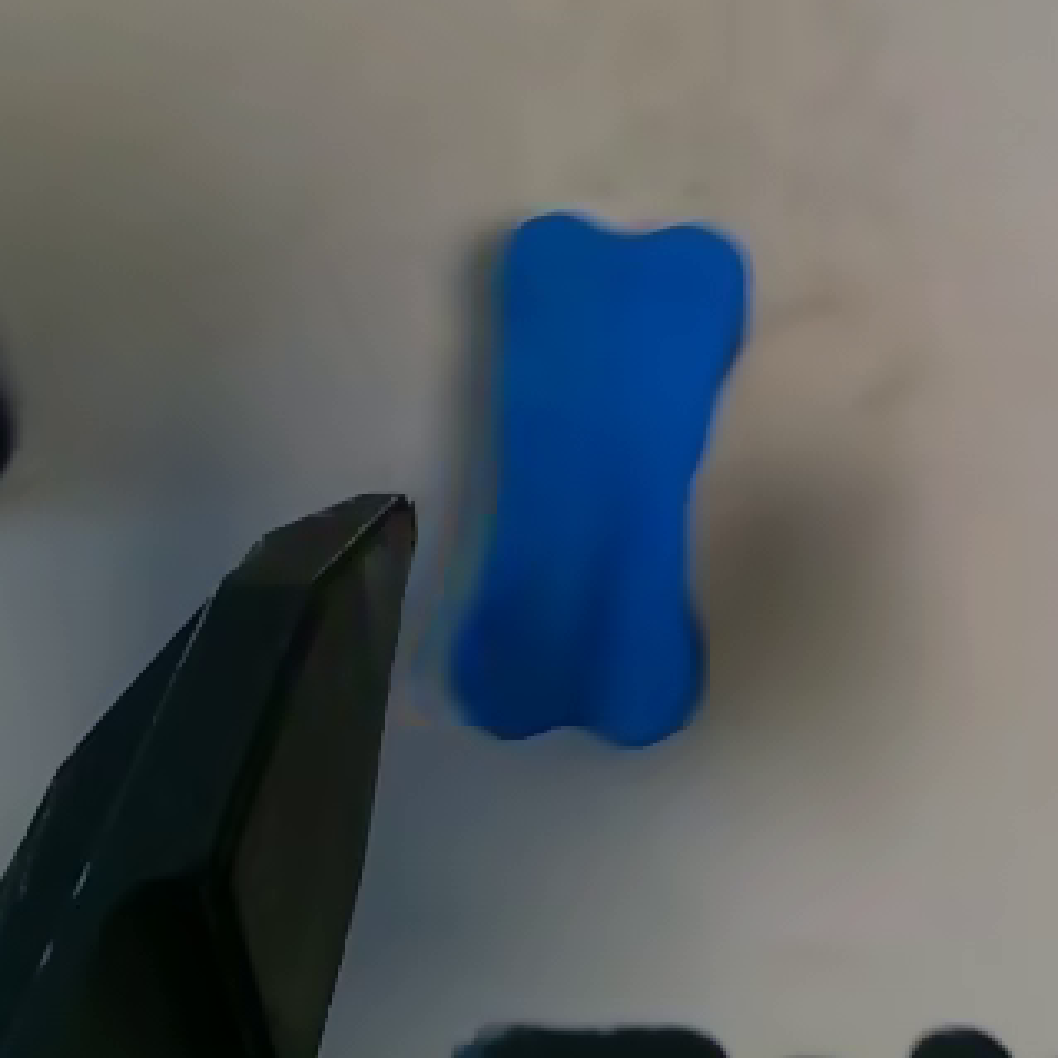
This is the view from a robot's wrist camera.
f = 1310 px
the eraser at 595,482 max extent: 6.3 centimetres
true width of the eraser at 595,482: 3.2 centimetres
